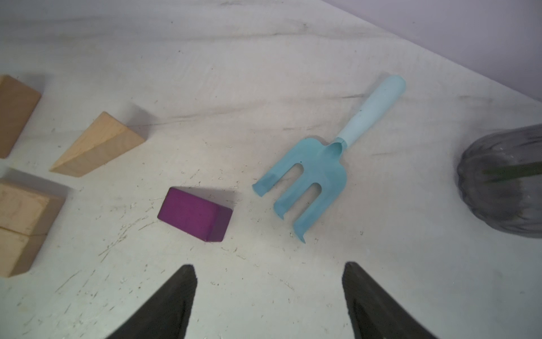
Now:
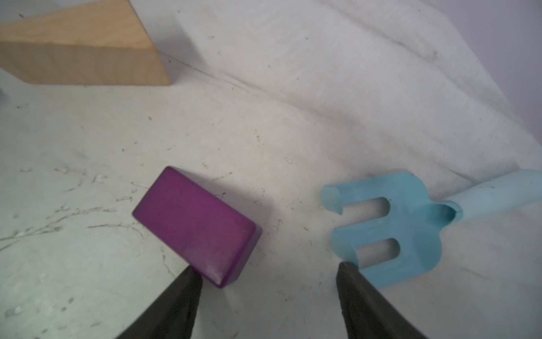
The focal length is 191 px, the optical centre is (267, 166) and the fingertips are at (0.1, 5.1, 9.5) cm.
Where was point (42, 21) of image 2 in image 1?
[76, 144]
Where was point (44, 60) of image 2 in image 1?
[84, 161]
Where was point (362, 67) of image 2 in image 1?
[255, 65]
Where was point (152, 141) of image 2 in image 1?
[149, 174]
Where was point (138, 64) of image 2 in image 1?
[124, 139]
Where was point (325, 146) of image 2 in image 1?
[249, 126]
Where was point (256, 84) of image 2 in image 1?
[192, 113]
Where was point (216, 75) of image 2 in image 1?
[168, 121]
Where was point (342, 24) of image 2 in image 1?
[231, 45]
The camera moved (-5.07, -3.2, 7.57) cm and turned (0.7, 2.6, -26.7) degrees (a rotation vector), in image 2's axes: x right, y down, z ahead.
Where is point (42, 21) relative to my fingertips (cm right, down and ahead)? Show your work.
In image 1: (76, 144)
Lens distortion: small
Without the rotation = (76, 144) rotated by (-0.7, -2.6, 26.7) degrees = (91, 56)
Disparity in x = 91 - 42 = 49 px
Pixels from centre = 91 - 267 = -176 px
Depth = (focal length * move right - pixels from centre * move ahead) / disparity = (191 * (-5.07) - (-176) * 7.57) / 49 = (-968.37 - (-1332.32)) / 49 = 363.95 / 49 = 7.4 cm
Right of the camera ≈ -8.8 cm
Down from the camera ≈ -5.2 cm
Offset = (right, down, depth) - fingertips = (-8.8, -5.2, 7.4) - (0.1, 5.1, 9.5) = (-8.9, -10.3, -2.1) cm
Would closing now pinch that exact spot? no
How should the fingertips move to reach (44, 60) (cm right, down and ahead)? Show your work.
In image 1: (84, 161)
Lens distortion: small
Without the rotation = (84, 161) rotated by (-0.7, -2.6, 26.7) degrees = (90, 76)
Disparity in x = 90 - 44 = 46 px
Pixels from centre = 90 - 267 = -177 px
Depth = (focal length * move right - pixels from centre * move ahead) / disparity = (191 * (-5.07) - (-177) * 7.57) / 46 = (-968.37 - (-1339.89)) / 46 = 371.52 / 46 = 8.1 cm
Right of the camera ≈ -9.5 cm
Down from the camera ≈ -4.2 cm
Offset = (right, down, depth) - fingertips = (-9.5, -4.2, 8.1) - (0.1, 5.1, 9.5) = (-9.6, -9.3, -1.4) cm
Would closing now pinch that exact spot? no
